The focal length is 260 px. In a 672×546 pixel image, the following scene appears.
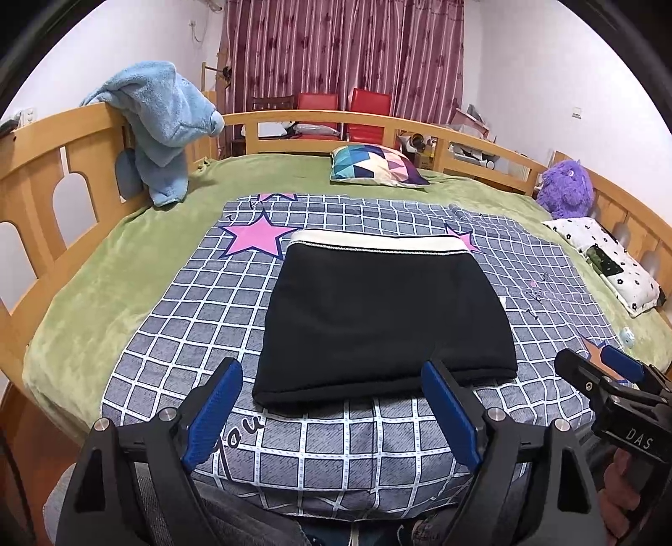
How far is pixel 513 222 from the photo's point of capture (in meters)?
0.745

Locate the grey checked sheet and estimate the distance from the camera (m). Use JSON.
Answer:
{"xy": [168, 319], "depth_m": 0.318}

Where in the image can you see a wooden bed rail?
(50, 168)

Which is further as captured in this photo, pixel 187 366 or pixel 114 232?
pixel 114 232

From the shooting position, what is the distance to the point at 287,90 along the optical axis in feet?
6.025

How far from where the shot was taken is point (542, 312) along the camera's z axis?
1.285 feet

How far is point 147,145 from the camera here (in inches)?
20.87

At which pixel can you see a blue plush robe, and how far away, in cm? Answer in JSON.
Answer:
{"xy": [164, 126], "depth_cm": 48.0}

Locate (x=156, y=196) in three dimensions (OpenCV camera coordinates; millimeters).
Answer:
(-539, -293, 620)

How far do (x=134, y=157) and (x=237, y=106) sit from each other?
193.8 centimetres

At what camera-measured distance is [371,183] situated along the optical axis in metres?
0.845

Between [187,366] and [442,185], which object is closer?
[187,366]

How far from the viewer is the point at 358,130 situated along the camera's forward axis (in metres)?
1.964

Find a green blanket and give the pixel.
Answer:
(105,269)

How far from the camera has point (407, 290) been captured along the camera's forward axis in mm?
342

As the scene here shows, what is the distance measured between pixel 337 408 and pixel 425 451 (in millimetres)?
105

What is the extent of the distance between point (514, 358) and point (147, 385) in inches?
18.45

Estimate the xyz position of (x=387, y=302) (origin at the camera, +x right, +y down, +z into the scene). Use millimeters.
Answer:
(71, 13, 324)

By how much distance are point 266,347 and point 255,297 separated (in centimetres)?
12.6

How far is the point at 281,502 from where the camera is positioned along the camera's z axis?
19.8 cm

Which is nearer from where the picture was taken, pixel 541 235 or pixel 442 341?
pixel 442 341

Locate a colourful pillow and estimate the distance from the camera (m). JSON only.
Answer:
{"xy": [376, 166], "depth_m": 0.849}
